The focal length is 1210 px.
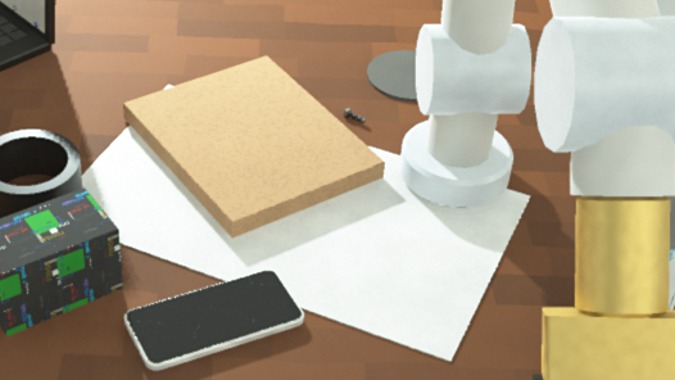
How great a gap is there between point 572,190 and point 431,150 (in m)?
0.43

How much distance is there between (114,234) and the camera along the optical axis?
3.384ft

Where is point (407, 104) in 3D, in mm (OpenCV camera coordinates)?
(76, -93, 1325)

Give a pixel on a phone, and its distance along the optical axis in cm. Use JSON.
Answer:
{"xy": [212, 319], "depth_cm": 104.3}

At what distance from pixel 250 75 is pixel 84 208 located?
32.3cm

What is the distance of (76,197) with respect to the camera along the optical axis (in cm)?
105.8

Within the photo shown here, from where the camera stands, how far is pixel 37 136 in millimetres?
1158

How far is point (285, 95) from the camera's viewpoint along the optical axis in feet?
4.21

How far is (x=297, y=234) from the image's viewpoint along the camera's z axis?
1.15m

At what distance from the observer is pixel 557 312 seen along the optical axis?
2.553 feet

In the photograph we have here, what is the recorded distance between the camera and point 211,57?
1.37 m

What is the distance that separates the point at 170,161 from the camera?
3.939 feet

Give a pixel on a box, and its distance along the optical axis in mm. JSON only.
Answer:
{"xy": [252, 144], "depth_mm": 1215}

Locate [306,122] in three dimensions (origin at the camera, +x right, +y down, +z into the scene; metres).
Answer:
(-0.033, -0.070, 1.249)
